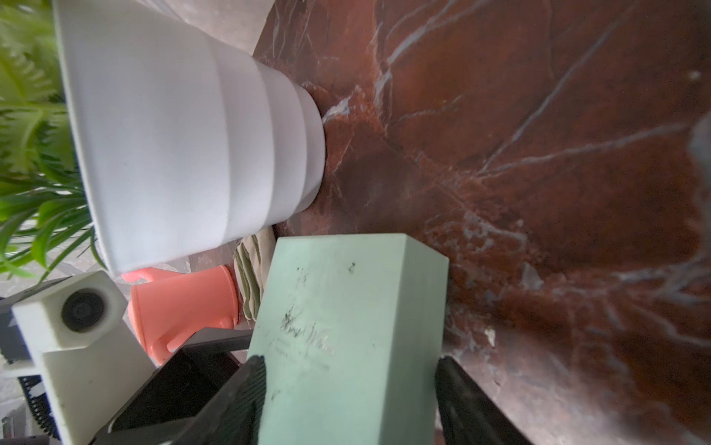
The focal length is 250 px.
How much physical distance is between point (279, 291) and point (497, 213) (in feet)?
0.35

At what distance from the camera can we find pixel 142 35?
9.6 cm

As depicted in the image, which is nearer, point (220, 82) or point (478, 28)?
point (478, 28)

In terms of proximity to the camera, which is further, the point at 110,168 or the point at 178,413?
the point at 178,413

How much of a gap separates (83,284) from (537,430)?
228 mm

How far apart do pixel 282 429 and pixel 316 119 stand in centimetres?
15.3

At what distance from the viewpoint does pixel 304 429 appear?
9.3 centimetres

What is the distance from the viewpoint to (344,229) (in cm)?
16.8

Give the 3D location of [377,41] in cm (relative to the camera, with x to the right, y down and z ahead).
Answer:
(1.5, -8.6, 12.7)

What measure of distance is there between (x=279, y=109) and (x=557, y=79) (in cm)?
12.0

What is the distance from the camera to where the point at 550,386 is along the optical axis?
0.09 metres

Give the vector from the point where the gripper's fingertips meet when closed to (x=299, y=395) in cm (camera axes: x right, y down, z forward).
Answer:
(-2.0, 1.3, 0.5)

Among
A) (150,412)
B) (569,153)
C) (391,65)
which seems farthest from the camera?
(150,412)

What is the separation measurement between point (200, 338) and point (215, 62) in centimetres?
16.7

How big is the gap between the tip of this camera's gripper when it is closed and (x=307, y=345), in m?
0.02

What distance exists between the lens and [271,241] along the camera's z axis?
0.778 ft

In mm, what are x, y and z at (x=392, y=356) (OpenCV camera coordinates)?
(15, 40, 81)

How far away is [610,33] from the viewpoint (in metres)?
0.07

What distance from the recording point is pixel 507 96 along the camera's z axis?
0.290 feet

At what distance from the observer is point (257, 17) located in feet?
0.77

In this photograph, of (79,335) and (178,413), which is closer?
(79,335)

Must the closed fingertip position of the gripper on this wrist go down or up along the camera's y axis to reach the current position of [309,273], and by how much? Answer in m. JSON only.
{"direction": "up", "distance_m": 0.028}

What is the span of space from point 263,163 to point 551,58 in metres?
0.12

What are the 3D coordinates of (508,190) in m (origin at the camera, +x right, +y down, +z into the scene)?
(0.059, -0.011, 0.092)

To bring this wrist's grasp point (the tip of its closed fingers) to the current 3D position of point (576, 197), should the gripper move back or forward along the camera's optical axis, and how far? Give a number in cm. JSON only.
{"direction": "back", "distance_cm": 1.7}

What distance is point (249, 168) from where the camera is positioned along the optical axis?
0.13m

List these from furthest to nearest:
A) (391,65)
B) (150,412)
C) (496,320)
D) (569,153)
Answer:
(150,412), (391,65), (496,320), (569,153)
